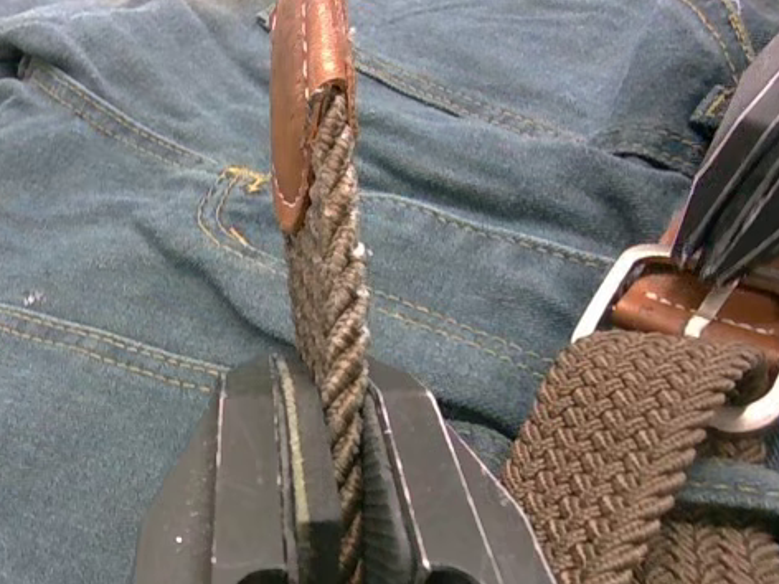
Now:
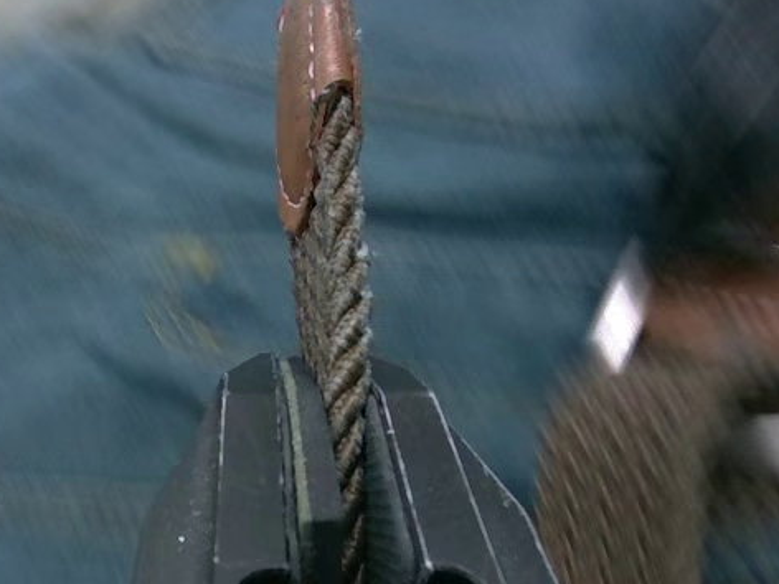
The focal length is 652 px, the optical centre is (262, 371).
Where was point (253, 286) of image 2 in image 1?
hidden
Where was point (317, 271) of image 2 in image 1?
on the gripper
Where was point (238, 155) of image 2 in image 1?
hidden
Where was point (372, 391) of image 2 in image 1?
on the gripper
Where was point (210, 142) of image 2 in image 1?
hidden
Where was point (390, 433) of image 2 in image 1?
on the gripper
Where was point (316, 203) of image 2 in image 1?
on the gripper
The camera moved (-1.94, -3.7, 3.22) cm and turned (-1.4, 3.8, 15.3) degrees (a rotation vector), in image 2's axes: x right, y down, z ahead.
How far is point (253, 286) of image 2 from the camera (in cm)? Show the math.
In image 1: hidden, so can't triangulate
Estimated depth ~ 19.6 cm
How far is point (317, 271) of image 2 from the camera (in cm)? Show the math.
In image 1: it moves with the camera, so can't triangulate
Estimated depth ~ 7.9 cm
